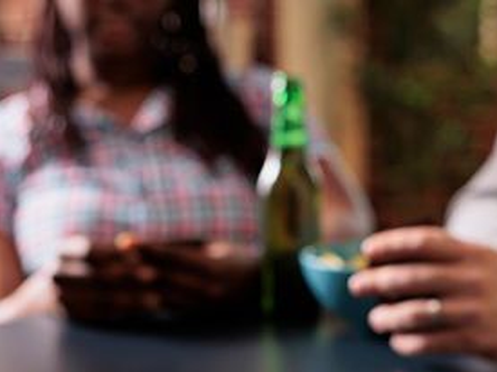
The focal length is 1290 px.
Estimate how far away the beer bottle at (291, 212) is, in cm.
165.5
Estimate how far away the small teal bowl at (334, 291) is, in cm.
148.6
